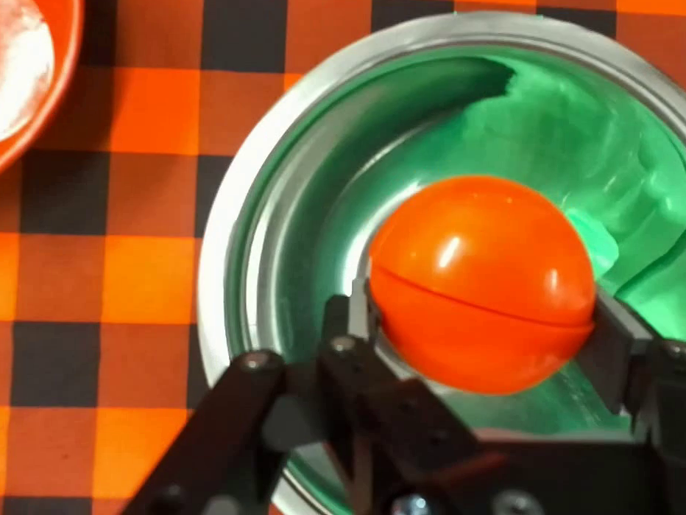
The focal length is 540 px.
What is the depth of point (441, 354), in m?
0.15
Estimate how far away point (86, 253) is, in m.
0.25
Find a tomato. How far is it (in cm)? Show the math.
Pixel: (483, 280)
Edge pixels: (424, 190), (542, 381)
Span in pixels = sqrt((542 - 424)^2 + (381 - 190)^2) = 225 px
Physical span: about 6.3 cm
Distance from the camera = focal length * physical span / span in pixels = 540 * 6.3 / 225 = 15.1 cm
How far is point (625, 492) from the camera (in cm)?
8.5
